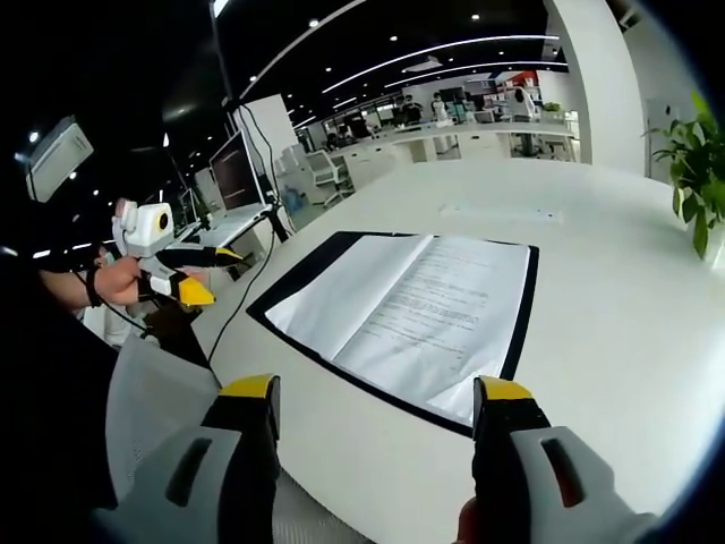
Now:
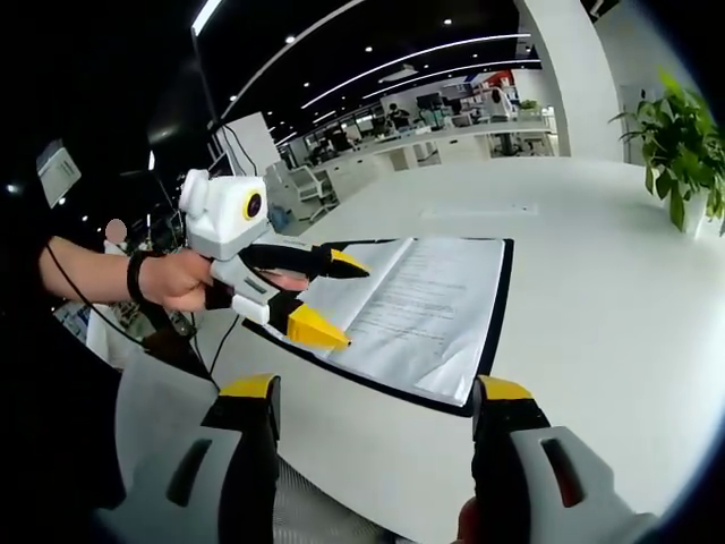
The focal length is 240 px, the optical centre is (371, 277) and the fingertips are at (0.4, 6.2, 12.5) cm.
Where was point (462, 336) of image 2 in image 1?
[483, 352]
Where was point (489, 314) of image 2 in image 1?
[512, 329]
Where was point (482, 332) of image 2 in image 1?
[503, 349]
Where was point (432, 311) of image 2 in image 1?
[451, 319]
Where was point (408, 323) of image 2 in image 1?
[425, 330]
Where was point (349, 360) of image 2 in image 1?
[358, 366]
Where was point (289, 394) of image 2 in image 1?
[290, 395]
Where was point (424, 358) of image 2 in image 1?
[440, 373]
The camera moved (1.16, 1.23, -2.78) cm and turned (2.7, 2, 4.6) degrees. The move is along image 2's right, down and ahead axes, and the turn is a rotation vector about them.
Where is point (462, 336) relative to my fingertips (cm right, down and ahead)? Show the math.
Same point in image 1: (483, 352)
Lens distortion: too large to triangulate
Estimated depth ≈ 25.3 cm
Right of the camera ≈ 10.3 cm
Down from the camera ≈ 6.8 cm
Offset = (right, down, depth) - fingertips = (10.3, 6.8, 25.3) - (0.4, 6.2, 12.5) = (9.9, 0.6, 12.8) cm
Between the fingers? no
